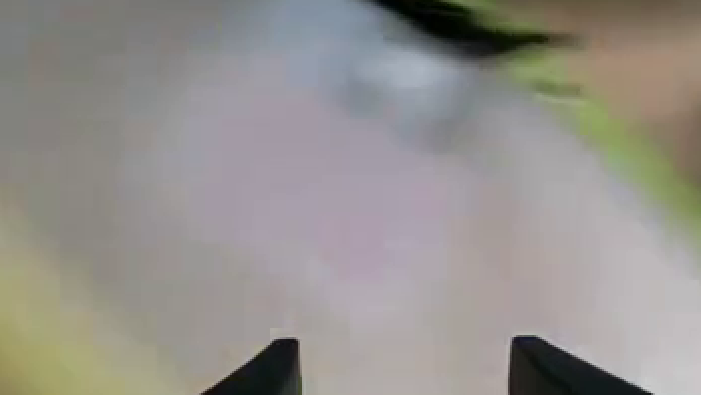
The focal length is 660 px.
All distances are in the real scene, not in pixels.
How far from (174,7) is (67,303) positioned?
0.118 metres

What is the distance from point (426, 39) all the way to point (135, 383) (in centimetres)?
17.6

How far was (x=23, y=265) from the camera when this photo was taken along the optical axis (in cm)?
20.1

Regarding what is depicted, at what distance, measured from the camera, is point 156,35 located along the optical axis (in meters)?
0.246

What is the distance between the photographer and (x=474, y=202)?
0.253m

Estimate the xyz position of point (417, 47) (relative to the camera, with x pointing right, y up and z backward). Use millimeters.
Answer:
(28, 61, -274)

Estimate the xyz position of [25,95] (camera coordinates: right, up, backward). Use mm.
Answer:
(-110, 34, -224)

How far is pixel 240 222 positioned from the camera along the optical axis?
8.88 inches

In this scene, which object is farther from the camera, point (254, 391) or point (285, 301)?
point (285, 301)

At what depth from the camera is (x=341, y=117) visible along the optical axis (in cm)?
25.2

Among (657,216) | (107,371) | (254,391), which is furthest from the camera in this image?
(657,216)

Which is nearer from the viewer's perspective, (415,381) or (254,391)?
(254,391)

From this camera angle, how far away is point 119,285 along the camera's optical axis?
0.678 feet

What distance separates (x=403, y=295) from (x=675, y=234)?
0.127m

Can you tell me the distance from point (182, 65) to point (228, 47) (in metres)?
0.019

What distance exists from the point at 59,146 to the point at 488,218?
156 millimetres

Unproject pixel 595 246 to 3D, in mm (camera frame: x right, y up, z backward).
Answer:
(98, -20, -260)

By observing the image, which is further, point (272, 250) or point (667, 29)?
point (667, 29)

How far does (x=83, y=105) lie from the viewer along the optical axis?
227mm

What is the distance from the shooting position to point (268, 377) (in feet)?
0.279

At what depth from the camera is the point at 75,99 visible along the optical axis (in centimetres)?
22.8

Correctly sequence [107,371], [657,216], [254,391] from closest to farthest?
[254,391] < [107,371] < [657,216]

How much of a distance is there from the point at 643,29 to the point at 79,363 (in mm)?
283
